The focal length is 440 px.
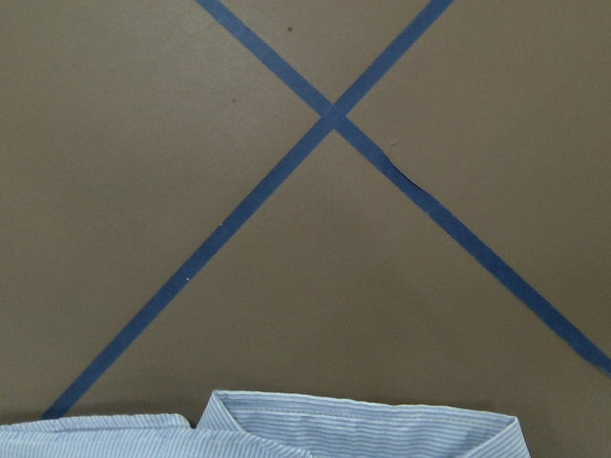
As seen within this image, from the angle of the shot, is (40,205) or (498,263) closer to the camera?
(498,263)

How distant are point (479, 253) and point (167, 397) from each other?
197 millimetres

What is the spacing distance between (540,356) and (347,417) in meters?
0.111

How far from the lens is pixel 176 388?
25.7 cm

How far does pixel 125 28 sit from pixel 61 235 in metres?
0.137

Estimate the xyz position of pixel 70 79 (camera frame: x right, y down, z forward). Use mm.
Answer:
(-151, -94, 280)

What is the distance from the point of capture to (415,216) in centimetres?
25.2

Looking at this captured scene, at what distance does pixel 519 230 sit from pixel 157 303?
213 mm

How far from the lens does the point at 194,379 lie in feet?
0.843

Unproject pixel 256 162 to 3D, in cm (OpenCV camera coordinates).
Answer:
(-3.0, -3.9, 26.4)

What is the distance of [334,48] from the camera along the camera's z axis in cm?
26.4

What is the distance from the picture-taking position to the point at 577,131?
24.6 centimetres

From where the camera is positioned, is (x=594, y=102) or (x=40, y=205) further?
(x=40, y=205)

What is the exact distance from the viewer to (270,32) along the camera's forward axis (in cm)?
27.0

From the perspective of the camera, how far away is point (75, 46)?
0.282 meters

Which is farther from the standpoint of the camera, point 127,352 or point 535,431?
point 127,352

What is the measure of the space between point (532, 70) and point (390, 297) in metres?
0.152

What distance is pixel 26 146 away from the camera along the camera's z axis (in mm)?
280

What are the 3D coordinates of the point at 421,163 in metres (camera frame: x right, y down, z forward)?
(0.066, -0.037, 0.254)

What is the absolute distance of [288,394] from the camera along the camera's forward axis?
0.250m

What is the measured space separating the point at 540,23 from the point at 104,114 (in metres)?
0.266
